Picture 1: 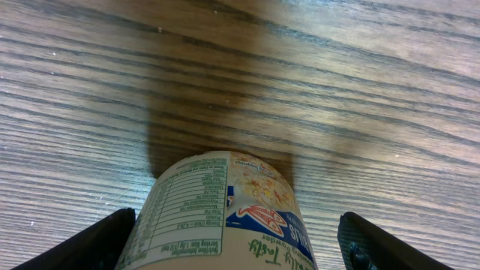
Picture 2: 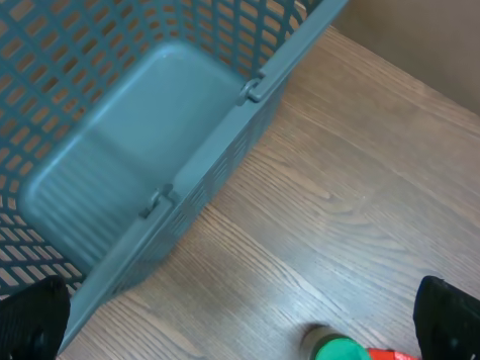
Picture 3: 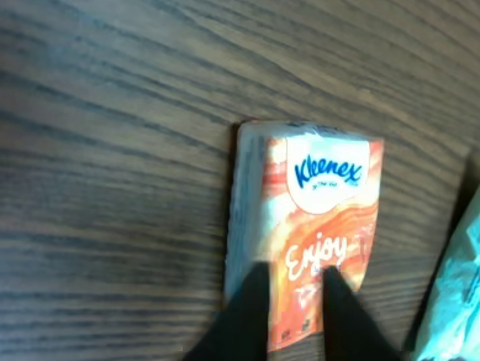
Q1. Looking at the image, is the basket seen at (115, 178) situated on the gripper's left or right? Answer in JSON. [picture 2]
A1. {"result": "left"}

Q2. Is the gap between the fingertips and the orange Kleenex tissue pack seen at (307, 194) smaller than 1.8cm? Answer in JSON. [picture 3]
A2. {"result": false}

